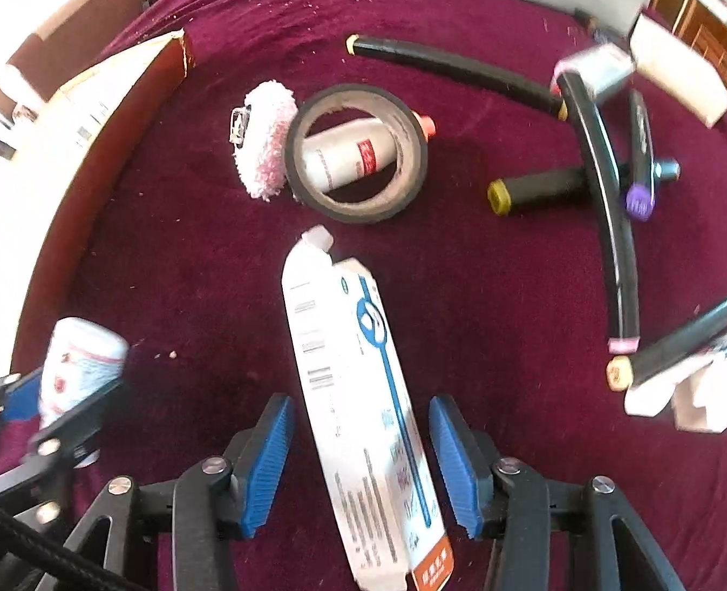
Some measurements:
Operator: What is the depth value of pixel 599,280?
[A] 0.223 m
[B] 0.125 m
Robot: [B]
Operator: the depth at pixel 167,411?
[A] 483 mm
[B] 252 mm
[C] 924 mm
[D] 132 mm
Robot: [D]
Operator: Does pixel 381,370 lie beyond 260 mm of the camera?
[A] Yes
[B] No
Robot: [B]
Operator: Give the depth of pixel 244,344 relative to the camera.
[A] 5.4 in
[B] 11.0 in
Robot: [A]
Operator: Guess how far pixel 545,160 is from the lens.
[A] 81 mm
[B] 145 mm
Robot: [B]
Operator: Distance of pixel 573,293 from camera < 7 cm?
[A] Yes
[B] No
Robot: [B]
